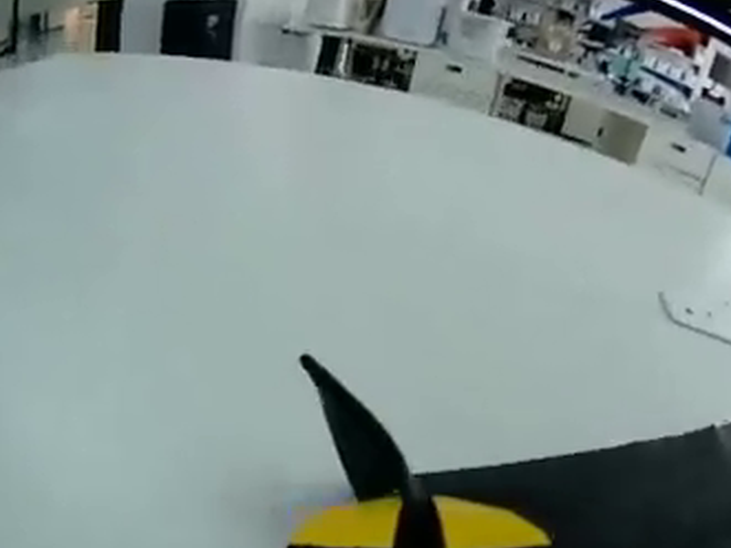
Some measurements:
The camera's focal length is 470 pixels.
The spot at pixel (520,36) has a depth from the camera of 504.5 cm.
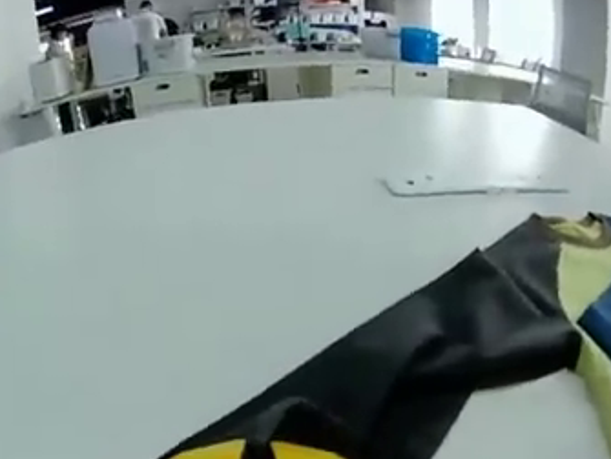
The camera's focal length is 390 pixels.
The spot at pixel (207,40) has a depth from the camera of 516.5 cm.
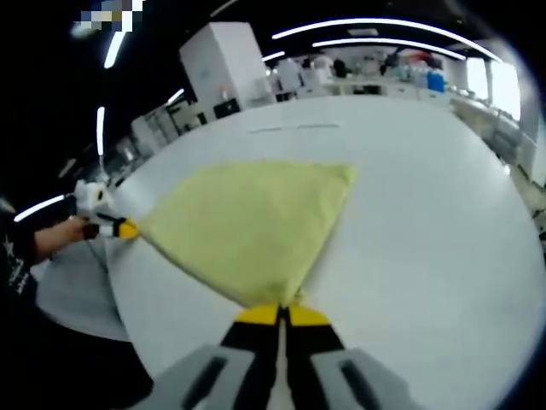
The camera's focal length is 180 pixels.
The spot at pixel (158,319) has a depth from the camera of 14.4 cm.
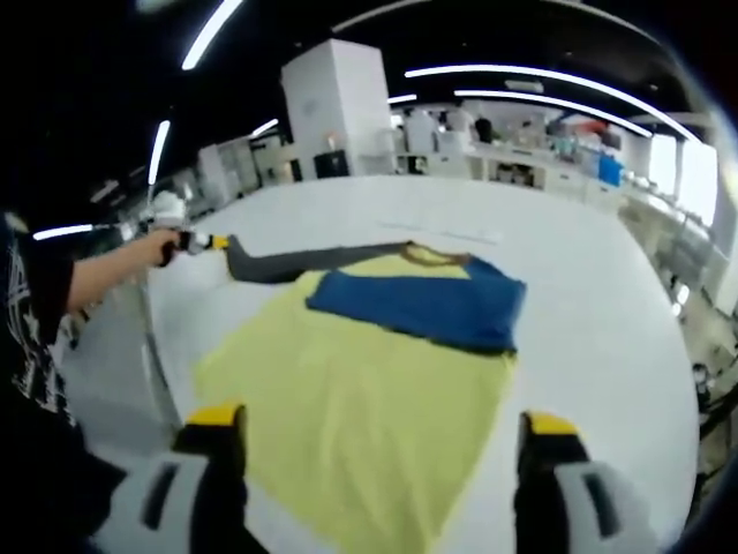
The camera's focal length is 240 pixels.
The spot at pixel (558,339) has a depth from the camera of 23.2 cm.
